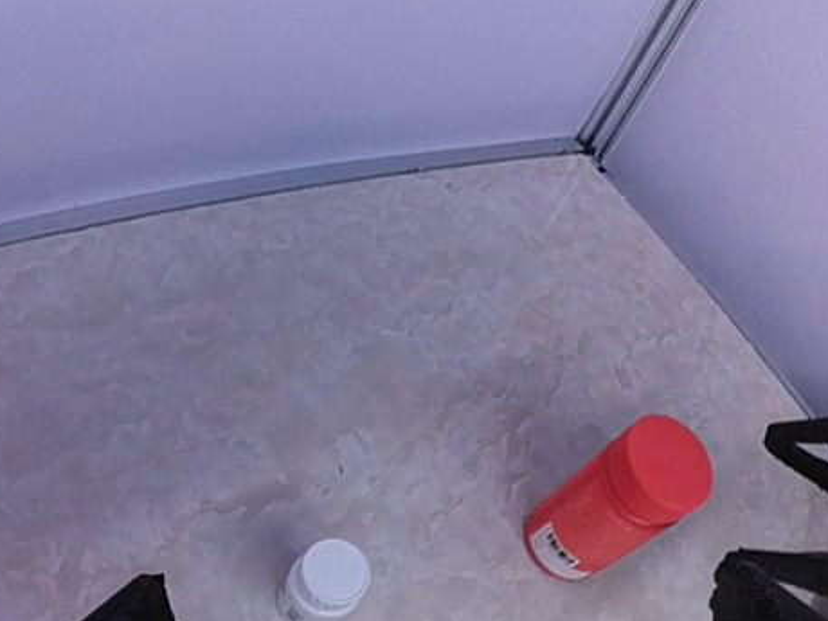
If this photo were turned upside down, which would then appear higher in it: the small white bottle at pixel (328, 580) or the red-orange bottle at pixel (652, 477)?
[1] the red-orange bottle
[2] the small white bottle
2

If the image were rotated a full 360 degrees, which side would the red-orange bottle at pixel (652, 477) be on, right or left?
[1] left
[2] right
2

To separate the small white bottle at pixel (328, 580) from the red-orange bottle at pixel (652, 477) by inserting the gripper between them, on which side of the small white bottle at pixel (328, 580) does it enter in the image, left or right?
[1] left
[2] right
2

